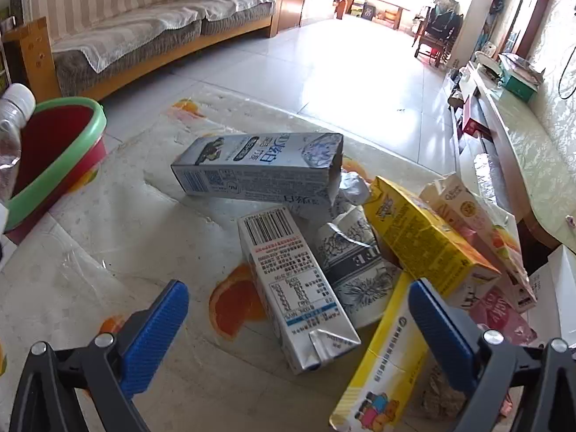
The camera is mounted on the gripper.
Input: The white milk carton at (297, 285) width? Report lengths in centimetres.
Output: 3.9cm.
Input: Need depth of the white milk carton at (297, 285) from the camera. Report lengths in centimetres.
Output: 15.4cm.
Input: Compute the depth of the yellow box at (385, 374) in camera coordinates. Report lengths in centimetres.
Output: 12.5cm.
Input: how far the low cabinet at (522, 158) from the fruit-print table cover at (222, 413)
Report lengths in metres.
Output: 0.854m.
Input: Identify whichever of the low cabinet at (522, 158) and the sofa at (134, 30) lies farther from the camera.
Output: The sofa.
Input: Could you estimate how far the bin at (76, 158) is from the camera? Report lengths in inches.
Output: 8.4in.
